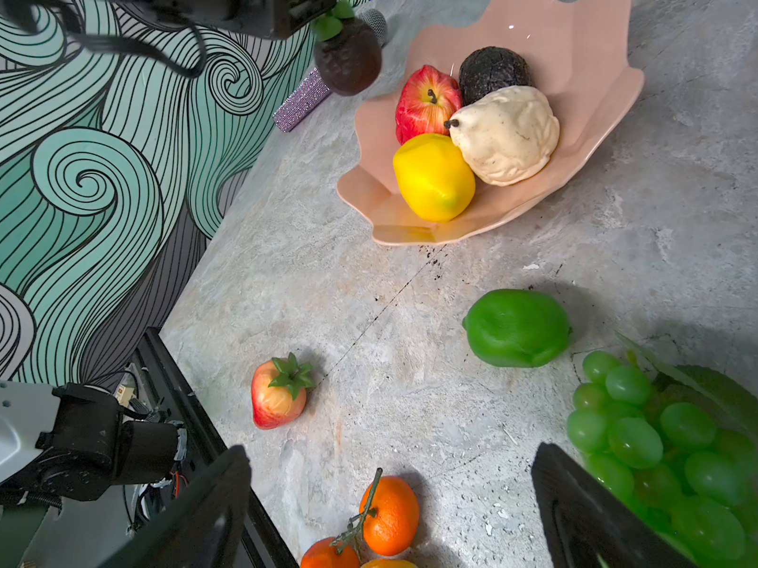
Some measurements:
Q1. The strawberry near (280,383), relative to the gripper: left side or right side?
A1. Relative to the end effector, the strawberry near (280,383) falls on the left.

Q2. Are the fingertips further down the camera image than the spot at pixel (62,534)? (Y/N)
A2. N.

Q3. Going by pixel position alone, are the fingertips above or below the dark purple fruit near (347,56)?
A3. In the shot, the fingertips are below the dark purple fruit near (347,56).

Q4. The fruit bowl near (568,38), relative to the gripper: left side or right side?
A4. Relative to the end effector, the fruit bowl near (568,38) falls on the right.

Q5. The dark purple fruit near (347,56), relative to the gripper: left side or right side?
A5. Relative to the end effector, the dark purple fruit near (347,56) falls on the left.

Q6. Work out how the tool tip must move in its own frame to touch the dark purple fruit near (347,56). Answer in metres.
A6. In the end effector's own frame, reaching the dark purple fruit near (347,56) takes a move of 0.034 metres left, 0.125 metres up and 0.268 metres forward.

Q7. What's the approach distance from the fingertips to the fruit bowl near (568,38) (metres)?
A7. Depth-wise, along the approach, the fruit bowl near (568,38) lies in front of the fingers by 0.253 metres.

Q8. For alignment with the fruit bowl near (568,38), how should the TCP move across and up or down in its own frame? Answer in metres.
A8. The alignment correction needed for the fruit bowl near (568,38) in gripper coordinates is 0.149 metres right and 0.135 metres up.

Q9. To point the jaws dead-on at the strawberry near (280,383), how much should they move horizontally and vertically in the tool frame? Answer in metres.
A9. The alignment correction needed for the strawberry near (280,383) in the gripper's frame is 0.098 metres left and 0.125 metres down.

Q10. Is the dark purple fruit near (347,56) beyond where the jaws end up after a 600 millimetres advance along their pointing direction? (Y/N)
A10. N

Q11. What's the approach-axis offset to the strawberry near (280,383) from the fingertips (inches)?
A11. The fingertips would draw even with the strawberry near (280,383) after a forward move of 6.4 inches.

